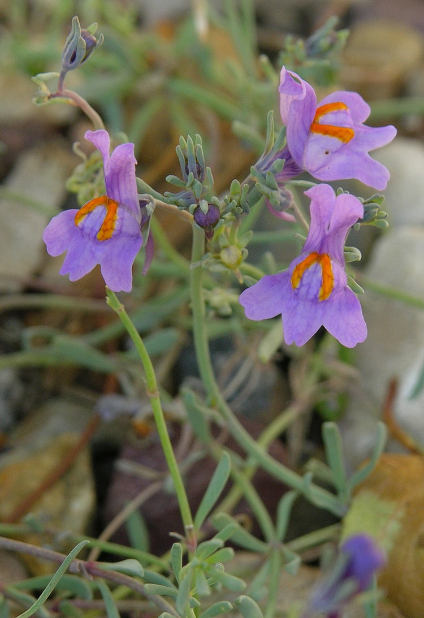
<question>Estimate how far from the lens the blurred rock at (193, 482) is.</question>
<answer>7.1 in</answer>
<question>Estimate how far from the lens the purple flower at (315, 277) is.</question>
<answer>4.9 in</answer>
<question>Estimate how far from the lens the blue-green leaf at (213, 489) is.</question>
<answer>5.5 in</answer>
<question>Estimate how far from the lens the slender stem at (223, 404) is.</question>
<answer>5.8 in</answer>
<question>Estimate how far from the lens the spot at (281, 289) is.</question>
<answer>4.9 in</answer>
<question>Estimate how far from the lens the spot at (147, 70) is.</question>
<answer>9.6 in</answer>
